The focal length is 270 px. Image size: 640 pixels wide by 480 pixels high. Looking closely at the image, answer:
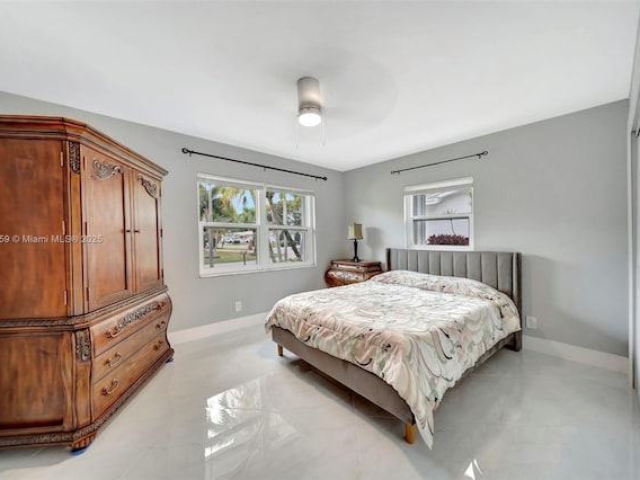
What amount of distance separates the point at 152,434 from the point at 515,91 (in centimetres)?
375

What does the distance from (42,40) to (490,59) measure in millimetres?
2893

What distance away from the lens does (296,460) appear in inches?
58.7

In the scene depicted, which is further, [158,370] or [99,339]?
[158,370]

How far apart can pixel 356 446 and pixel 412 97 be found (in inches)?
105

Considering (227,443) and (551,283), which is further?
(551,283)

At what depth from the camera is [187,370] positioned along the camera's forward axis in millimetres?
2513

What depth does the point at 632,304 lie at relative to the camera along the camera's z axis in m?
2.11

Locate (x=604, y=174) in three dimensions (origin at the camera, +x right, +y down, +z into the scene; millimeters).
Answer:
(2651, -615, 2490)

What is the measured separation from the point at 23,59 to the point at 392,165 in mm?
4002

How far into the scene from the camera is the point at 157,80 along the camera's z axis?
6.78 ft

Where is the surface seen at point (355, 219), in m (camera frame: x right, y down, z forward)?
(0.64, -0.38, 4.81)

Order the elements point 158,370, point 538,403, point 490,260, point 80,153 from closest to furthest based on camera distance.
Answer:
point 80,153 < point 538,403 < point 158,370 < point 490,260

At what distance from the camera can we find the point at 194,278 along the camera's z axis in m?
3.27

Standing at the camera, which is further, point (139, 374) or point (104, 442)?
point (139, 374)

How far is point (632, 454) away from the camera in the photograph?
149 cm

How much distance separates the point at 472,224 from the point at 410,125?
59.0 inches

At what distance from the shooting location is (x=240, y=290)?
367 centimetres

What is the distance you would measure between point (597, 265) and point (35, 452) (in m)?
4.53

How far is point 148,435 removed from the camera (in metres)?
1.69

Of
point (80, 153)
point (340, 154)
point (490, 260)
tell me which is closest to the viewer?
point (80, 153)

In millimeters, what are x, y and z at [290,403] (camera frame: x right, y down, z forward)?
(-226, 1237, 2007)

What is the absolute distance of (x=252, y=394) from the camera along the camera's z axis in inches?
83.9
